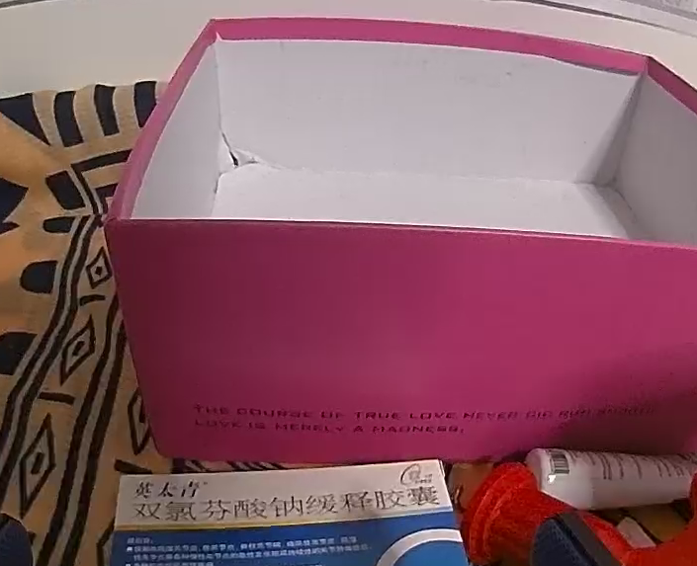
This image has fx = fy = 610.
> Seen from the camera, which is farther off, point (441, 496) or point (249, 135)?
Point (249, 135).
> Point (656, 238) is how far from the camera? (in centimeters)
About 36.5 centimeters.
> What's farther from the viewpoint: point (333, 455) or point (583, 226)?
Point (583, 226).
> Point (537, 92) is how far from the camera? (in centimeters)
About 37.7 centimeters.
> In three-dimensional space, how far apart are point (249, 135) and point (537, 92)? (in centimeters)
About 19.2 centimeters.
> How far does the camera sit from point (638, 80)? (in centimeters)
About 36.9 centimeters.
> What's the length of the vector from point (656, 238) to point (583, 226)? (in centimeters)
About 5.2 centimeters.
